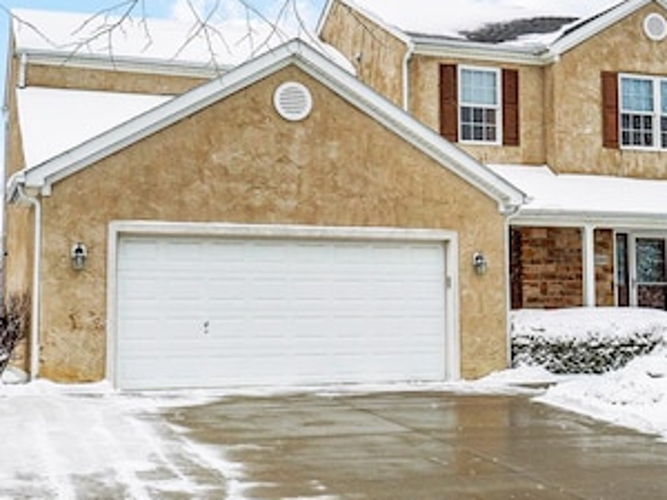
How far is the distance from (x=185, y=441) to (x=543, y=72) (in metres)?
12.8

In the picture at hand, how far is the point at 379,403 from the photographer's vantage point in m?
12.5

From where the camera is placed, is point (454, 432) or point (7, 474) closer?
point (7, 474)

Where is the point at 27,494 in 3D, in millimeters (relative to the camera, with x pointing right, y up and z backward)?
(-2041, -1639, -7225)

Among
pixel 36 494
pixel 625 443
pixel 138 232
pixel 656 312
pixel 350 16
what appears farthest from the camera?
pixel 350 16

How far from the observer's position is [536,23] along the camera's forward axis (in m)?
21.4

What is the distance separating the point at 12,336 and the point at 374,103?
605cm

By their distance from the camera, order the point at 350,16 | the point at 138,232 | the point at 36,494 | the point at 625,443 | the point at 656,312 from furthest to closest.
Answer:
the point at 350,16 → the point at 656,312 → the point at 138,232 → the point at 625,443 → the point at 36,494

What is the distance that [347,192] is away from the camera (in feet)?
49.2

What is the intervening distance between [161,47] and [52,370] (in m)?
9.06

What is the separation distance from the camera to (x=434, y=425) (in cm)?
1071

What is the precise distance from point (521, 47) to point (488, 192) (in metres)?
4.92

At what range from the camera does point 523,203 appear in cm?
1585

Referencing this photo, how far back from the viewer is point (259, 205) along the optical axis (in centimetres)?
1454

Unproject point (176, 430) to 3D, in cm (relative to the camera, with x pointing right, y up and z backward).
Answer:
(-151, -174, -1029)

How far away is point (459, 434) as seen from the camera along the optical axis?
1013 centimetres

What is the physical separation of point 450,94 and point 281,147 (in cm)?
564

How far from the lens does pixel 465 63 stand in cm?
1949

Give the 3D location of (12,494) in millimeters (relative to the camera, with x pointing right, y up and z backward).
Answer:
(-2140, -1635, -7218)

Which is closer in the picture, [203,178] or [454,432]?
[454,432]

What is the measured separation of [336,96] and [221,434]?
6449mm

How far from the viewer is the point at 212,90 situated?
46.7ft

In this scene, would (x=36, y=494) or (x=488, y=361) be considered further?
(x=488, y=361)
